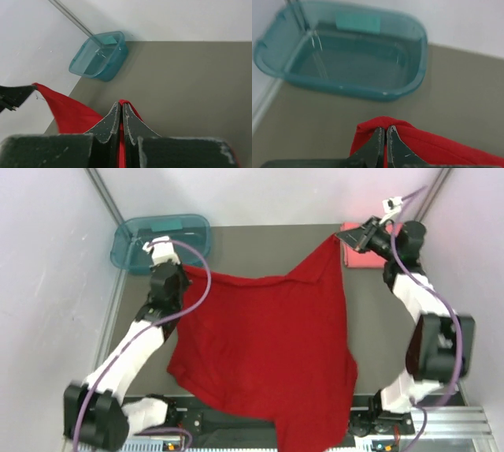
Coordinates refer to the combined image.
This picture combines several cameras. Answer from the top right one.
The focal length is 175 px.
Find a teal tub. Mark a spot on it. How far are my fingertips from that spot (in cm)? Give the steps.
Where the fingertips would meet: pixel (385, 130), depth ≈ 14.9 cm
Teal tub: pixel (351, 58), depth ≈ 48.6 cm
Forward = object depth - fingertip depth = 48.6 - 14.9 = 33.7 cm
Right of the fingertips ≈ -9.3 cm
Down from the fingertips ≈ -15.5 cm
Distance = √(forward² + right² + down²) = √(33.7² + (-9.3)² + (-15.5)²) = 38.2 cm
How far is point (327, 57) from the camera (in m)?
0.484
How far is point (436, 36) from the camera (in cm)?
50.3
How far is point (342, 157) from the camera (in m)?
0.357
